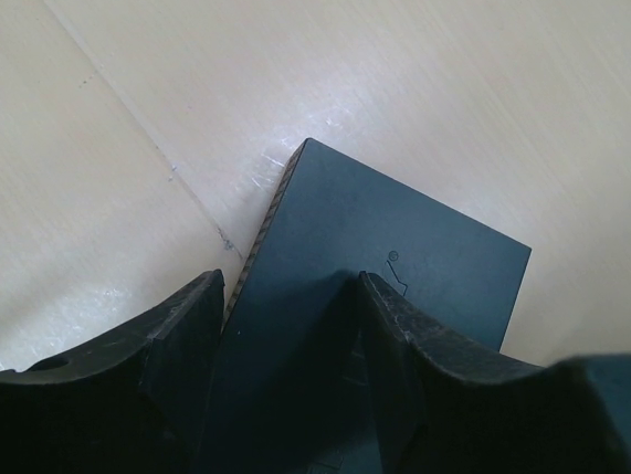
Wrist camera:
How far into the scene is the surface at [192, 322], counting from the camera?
0.113m

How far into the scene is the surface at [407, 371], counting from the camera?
0.083m

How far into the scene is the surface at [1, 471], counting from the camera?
0.049m

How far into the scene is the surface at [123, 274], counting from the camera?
0.153m

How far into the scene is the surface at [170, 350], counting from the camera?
0.095m

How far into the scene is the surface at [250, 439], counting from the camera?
0.137m

